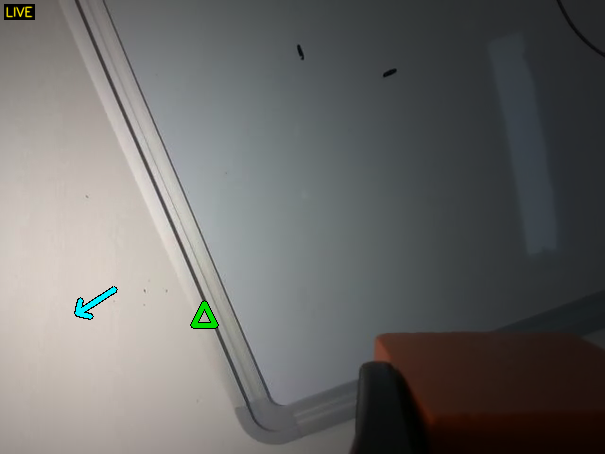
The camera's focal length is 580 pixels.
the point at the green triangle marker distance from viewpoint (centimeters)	26.8
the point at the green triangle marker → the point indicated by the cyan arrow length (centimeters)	5.9
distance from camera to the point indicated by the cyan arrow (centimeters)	27.0
